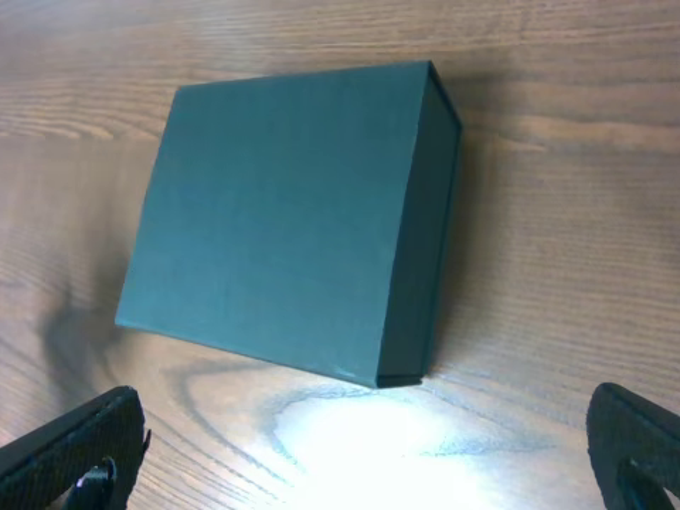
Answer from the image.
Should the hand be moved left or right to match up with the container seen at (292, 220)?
Left
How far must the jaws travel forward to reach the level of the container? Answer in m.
0.180 m
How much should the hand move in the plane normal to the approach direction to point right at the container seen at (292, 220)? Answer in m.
0.040 m to the left, 0.023 m down
